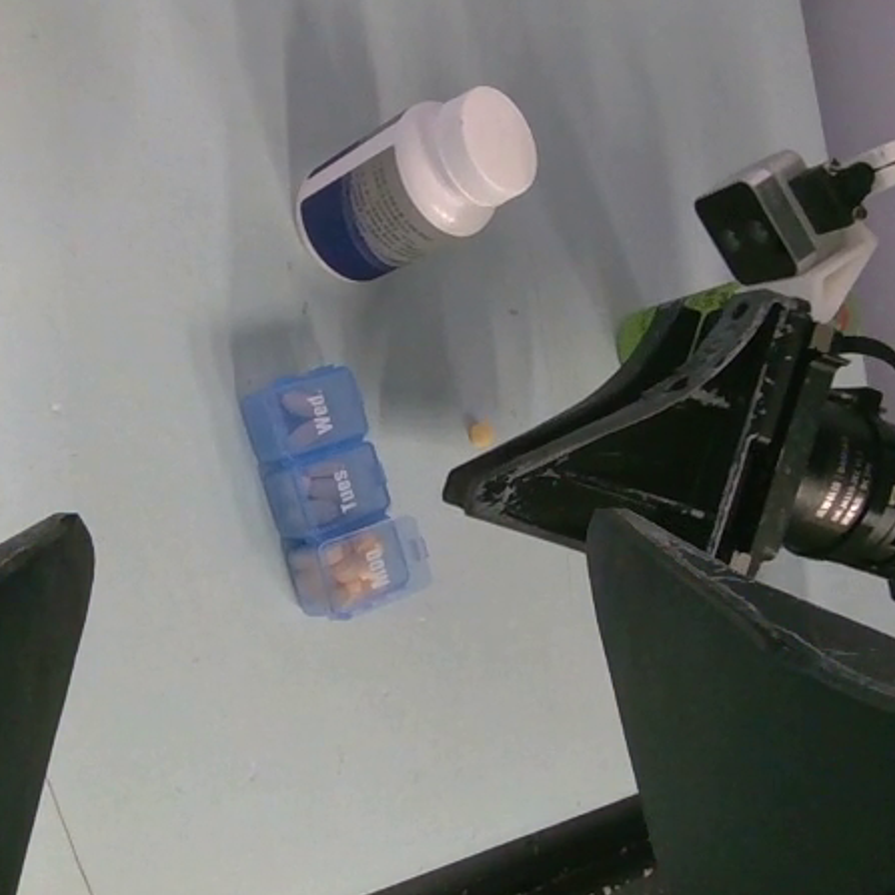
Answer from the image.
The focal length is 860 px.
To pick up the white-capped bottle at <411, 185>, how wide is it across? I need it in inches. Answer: 1.8 in
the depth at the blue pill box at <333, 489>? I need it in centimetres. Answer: 30.2 cm
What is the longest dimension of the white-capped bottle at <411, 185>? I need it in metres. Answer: 0.094 m
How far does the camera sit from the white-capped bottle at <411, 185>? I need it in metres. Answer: 0.296 m
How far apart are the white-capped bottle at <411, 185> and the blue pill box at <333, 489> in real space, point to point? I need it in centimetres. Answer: 10.8 cm
